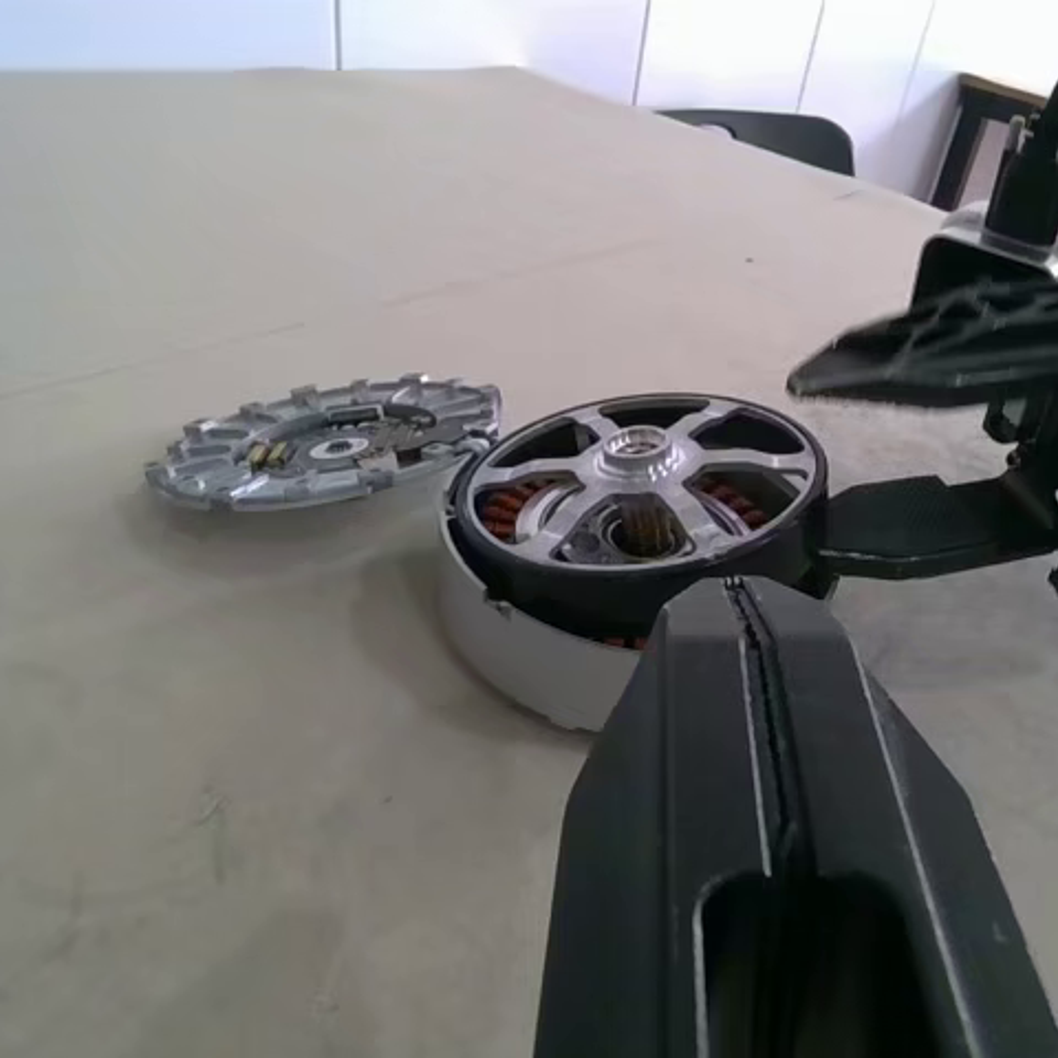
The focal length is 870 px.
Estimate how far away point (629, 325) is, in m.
0.35
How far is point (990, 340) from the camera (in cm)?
17.0
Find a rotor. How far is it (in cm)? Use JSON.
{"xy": [640, 479], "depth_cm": 18.2}
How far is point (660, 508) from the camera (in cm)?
17.7
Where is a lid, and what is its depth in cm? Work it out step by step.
Pixel: (325, 437)
Endpoints: (147, 470), (500, 419)
Size in pixels = √((500 − 147)² + (470 − 419)²) = 357 px
Physical size ≈ 8.4 cm
Distance from the camera = focal length × physical size ÷ size in pixels = 870 × 8.4 ÷ 357 = 20.5 cm
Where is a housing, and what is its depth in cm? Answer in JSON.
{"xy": [530, 638], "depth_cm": 16.4}
